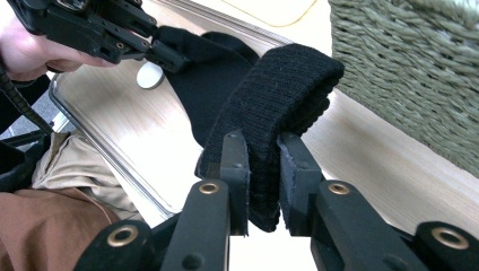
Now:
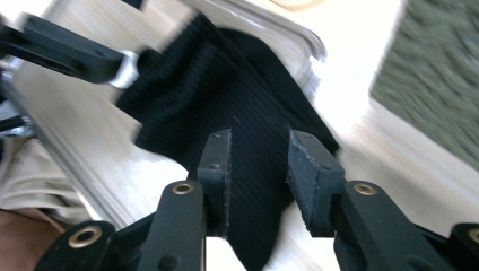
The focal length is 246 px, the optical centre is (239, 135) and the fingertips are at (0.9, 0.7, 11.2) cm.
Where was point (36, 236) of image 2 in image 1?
[77, 208]
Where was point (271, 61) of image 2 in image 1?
[253, 54]
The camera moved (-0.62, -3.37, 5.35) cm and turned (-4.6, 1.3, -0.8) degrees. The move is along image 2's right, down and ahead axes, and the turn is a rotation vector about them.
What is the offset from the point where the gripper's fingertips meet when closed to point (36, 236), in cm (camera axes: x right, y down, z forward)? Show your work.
In image 1: (77, 208)
Lens distortion: small
With the camera's turn undone = (77, 208) rotated by (4.6, -1.3, 0.8) degrees = (71, 186)
Parallax in y = 186 - 236 = -50 px
Pixels from centre = 186 - 135 = 51 px
Depth = (focal length * move down - pixels from centre * move ahead) / parallax = (246 * (-3.37) - 51 * 5.35) / (-50) = (-829.02 - 272.85) / (-50) = -1101.87 / (-50) = 22.0 cm
Right of the camera ~ -18.3 cm
Down from the camera ~ 9.2 cm
Offset = (right, down, depth) - fingertips = (-18.3, 9.2, 22.0) - (0.9, 0.7, 11.2) = (-19.2, 8.5, 10.8) cm
If I closed now, would that point be between the fingertips? no
